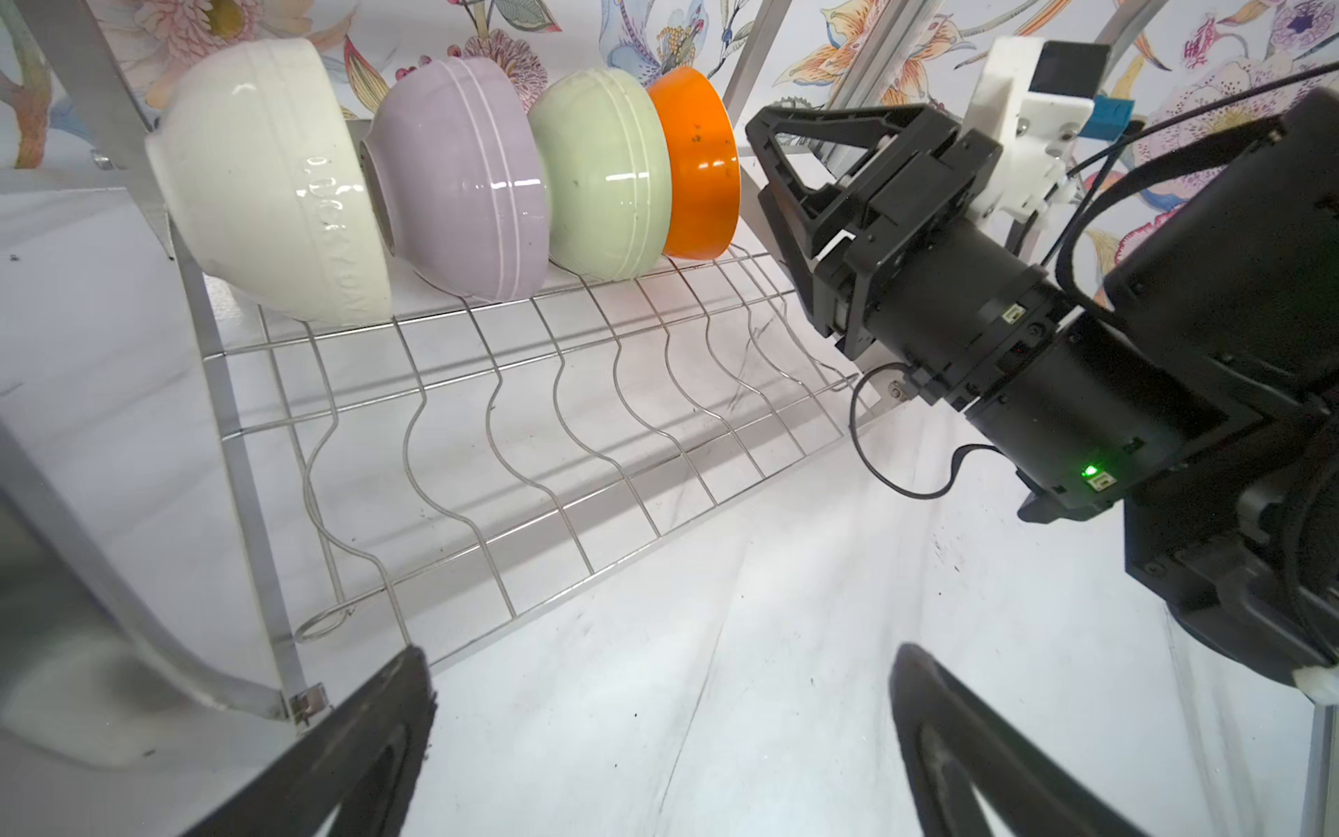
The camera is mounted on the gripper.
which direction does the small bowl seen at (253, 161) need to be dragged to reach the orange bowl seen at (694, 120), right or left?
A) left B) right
B)
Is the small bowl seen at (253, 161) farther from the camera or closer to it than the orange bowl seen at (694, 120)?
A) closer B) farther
A)
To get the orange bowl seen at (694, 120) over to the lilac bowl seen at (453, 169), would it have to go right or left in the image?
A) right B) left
B)
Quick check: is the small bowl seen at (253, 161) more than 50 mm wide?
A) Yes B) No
A)
